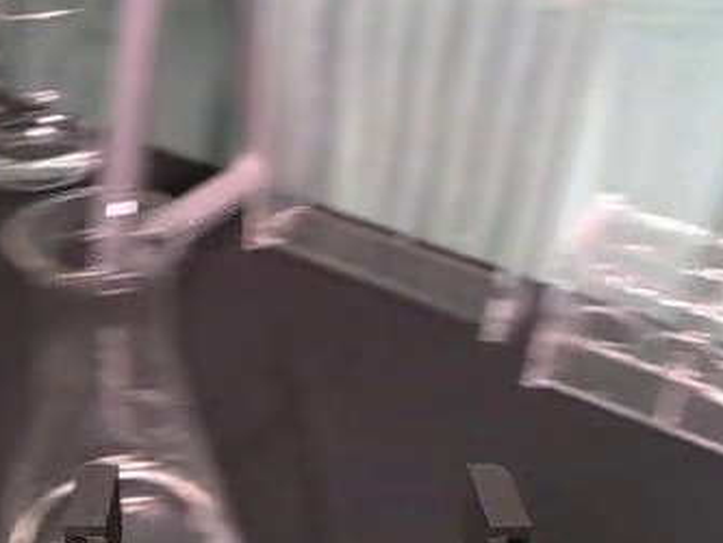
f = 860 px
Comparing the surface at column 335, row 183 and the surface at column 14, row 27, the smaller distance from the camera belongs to the surface at column 14, row 27.
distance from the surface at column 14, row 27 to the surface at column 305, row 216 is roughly 209mm
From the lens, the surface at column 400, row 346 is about 438mm away.
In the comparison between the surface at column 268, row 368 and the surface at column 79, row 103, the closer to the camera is the surface at column 268, row 368.
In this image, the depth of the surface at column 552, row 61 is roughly 452mm.
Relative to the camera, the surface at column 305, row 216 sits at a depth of 534mm.
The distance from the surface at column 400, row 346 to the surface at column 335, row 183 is 152mm.
